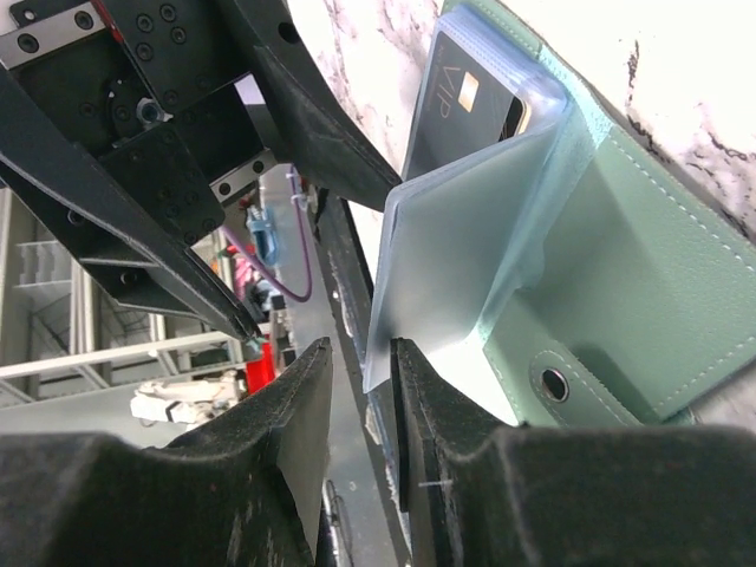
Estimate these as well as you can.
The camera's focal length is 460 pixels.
Assuming the fingertips can cover 20 cm in a straight line, is the card holder at (620,294) too far for them to reach? no
Which direction, right or left, would a robot push the card holder at (620,294) to get it to the dark VIP card at (466,112)? left
